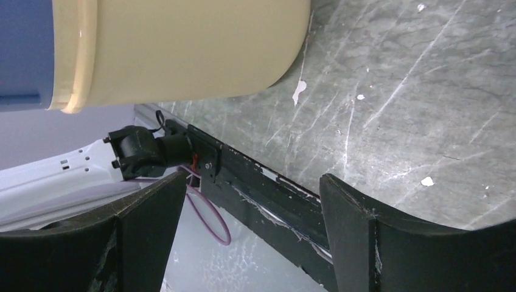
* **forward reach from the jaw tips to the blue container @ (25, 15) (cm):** 5.8
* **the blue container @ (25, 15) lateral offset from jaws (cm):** left by 11.9
